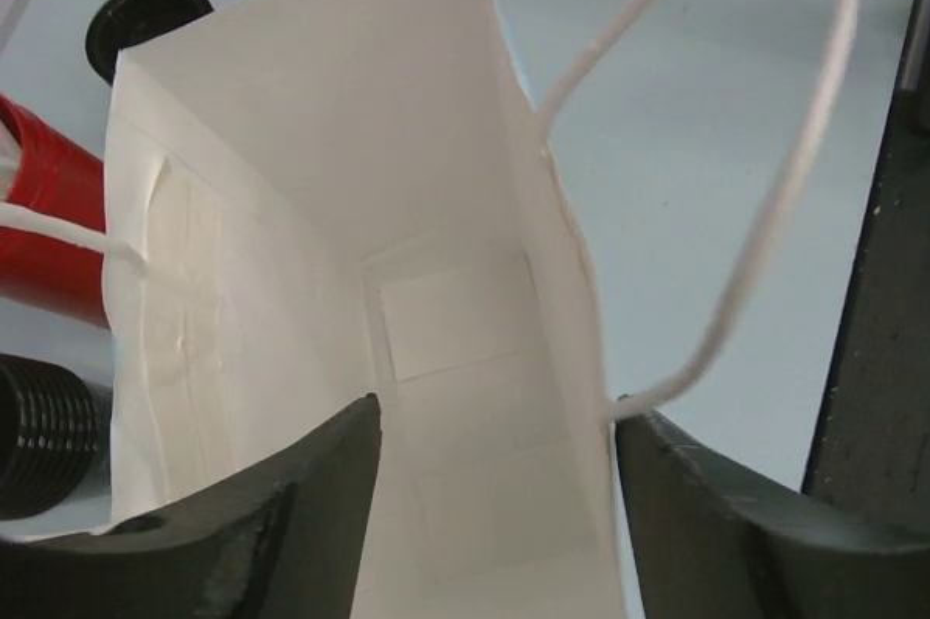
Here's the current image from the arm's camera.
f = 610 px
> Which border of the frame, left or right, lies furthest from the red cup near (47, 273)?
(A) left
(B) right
B
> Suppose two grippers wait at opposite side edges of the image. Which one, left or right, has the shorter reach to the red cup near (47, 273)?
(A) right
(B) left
B
